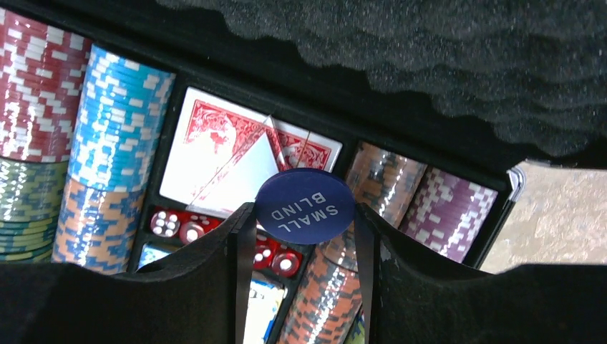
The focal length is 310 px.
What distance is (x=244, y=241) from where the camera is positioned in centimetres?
10.9

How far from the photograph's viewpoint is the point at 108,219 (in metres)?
0.165

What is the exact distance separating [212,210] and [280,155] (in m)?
0.051

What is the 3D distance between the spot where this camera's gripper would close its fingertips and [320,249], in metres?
0.043

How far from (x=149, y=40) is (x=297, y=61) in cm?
7.2

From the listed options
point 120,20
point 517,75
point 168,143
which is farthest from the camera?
point 168,143

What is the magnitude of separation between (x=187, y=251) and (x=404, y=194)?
0.114m

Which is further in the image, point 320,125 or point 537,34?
point 320,125

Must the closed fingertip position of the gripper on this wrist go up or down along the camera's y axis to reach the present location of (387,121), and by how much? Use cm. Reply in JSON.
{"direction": "up", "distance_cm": 4.4}

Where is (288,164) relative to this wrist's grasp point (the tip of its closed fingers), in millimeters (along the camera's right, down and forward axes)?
(-10, -22, 26)

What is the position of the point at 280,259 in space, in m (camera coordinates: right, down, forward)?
(-0.017, 0.050, 0.190)

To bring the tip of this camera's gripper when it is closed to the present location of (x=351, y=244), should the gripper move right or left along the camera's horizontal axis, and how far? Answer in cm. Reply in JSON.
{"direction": "right", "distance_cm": 2.4}

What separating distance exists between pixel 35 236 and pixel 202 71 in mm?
134

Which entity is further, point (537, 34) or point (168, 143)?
point (168, 143)

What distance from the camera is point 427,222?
0.559ft

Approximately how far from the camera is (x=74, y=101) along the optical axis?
6.28 inches

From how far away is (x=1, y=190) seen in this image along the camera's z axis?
157 millimetres

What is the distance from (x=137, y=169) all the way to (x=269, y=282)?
3.97 inches

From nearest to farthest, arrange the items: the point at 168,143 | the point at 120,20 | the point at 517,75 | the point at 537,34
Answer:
the point at 537,34
the point at 517,75
the point at 120,20
the point at 168,143

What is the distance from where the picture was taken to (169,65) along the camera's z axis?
15.7cm

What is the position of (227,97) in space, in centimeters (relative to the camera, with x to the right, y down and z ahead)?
(-4.4, -4.3, 16.8)

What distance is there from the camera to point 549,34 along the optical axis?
2.89 inches

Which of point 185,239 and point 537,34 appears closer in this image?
point 537,34

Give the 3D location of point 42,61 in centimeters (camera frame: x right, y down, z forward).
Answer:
(-12.6, -5.5, 14.5)

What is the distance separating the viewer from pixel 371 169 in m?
0.163

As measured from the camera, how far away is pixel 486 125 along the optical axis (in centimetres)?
15.4

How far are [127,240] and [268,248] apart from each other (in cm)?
8.2
